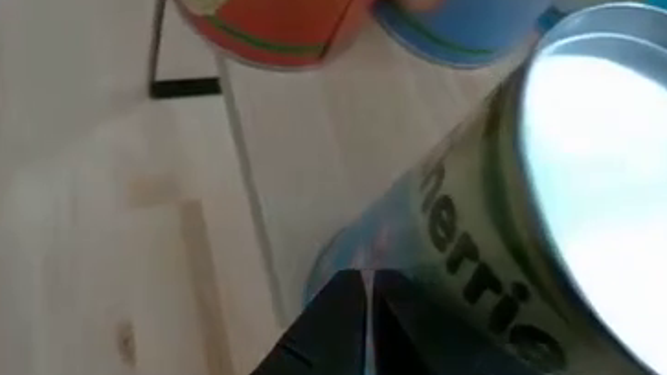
In this photo, does the point at (46, 227) lie less than 20 cm from the point the shot was taken from?

No

how far the point at (656, 116) from the point at (46, 227)

Looks like 26.7 cm.

Is the point at (456, 34) more remote from the camera than the point at (68, 331)?

No

Taking depth into account, what's the distance between the point at (68, 331) and the point at (610, 78)?

Estimated: 25.2 cm.

Let me know how far beyond the point at (480, 363) the point at (656, 116) sits along the viewing direction.

Roughly 3.9 cm farther from the camera.

please estimate depth for the point at (92, 208)

The depth is 29.9 cm.

Give the depth of the point at (610, 78) relative to the camera.

The camera is 10.9 cm from the point at (610, 78).

If you measured straight from the point at (480, 363) to the point at (456, 34) with a ruler, what would you get?

About 15.3 cm, straight-line.

